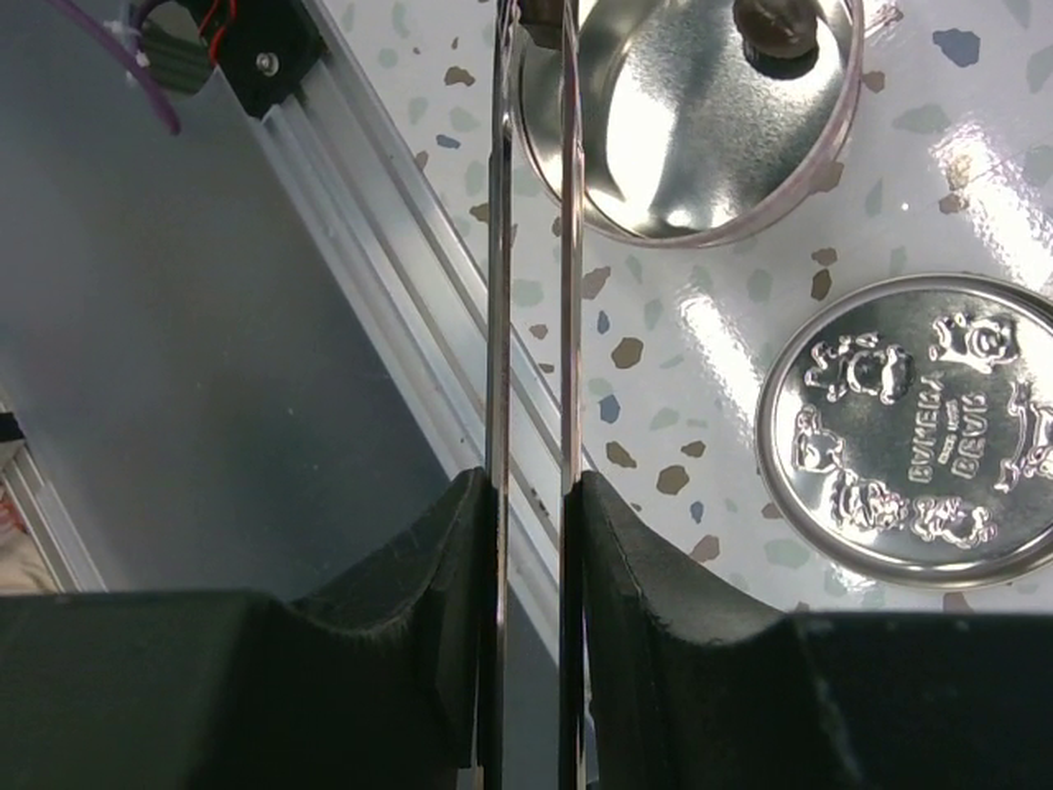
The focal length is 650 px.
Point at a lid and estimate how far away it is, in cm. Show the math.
Position in the image: (905, 418)
Edge pixels: (904, 278), (904, 581)
Size in the image = 581 - 278 = 303 px
Actual size ~ 13.6 cm
Depth = focal length * actual size / size in the image = 650 * 13.6 / 303 = 29.2 cm
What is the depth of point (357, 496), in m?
0.439
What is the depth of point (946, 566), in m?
0.285
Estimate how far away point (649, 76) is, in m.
0.303
